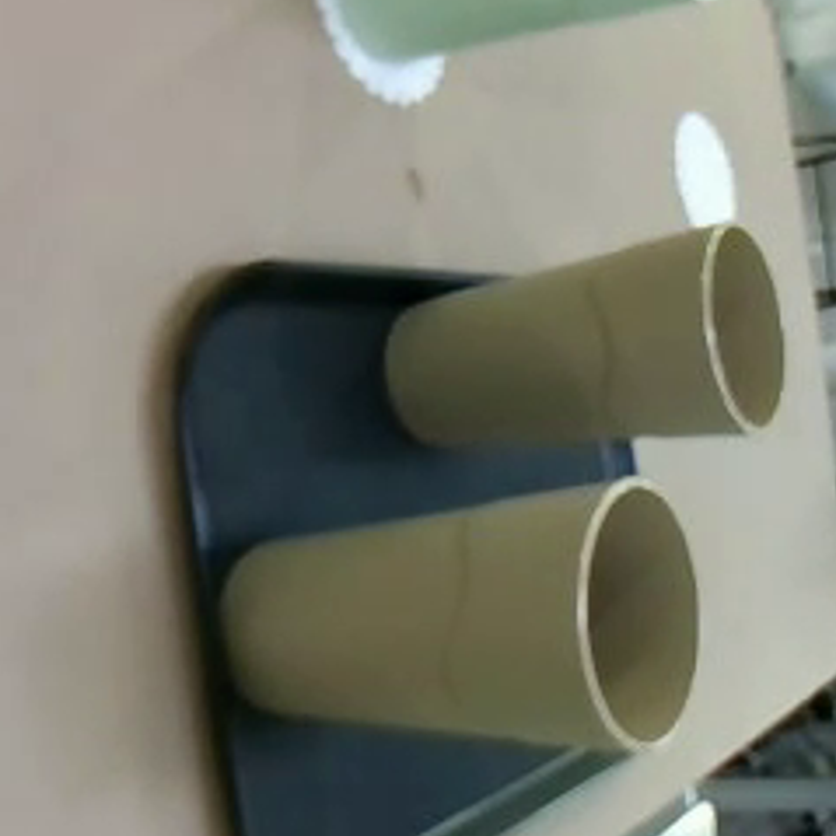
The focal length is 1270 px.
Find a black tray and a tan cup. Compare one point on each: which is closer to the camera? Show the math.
Black tray: pixel (355, 816), depth ≈ 50.5 cm
Tan cup: pixel (533, 620), depth ≈ 36.5 cm
Depths: 36.5 < 50.5
Closer to the camera: tan cup
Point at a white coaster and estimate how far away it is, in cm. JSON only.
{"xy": [400, 82], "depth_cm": 57.9}
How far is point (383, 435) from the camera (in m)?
0.546
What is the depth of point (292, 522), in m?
0.492
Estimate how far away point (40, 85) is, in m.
0.399
